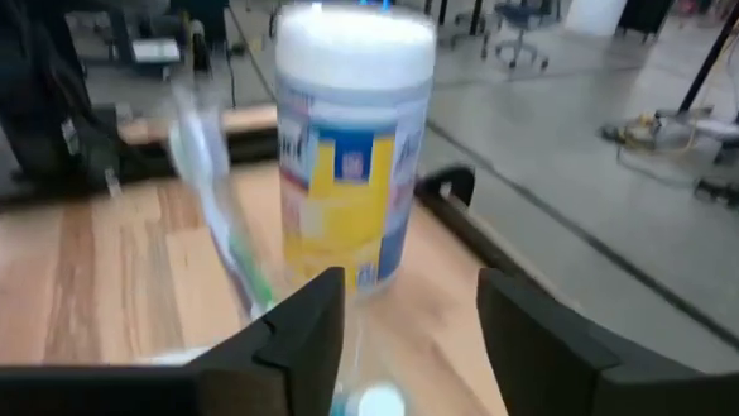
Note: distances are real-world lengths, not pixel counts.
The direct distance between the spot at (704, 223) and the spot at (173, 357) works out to 2.59 m.
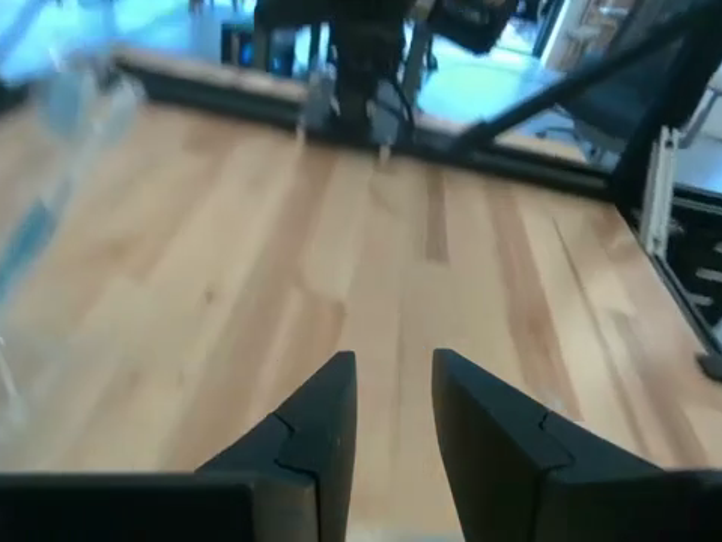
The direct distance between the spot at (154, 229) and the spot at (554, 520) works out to 0.42 m.
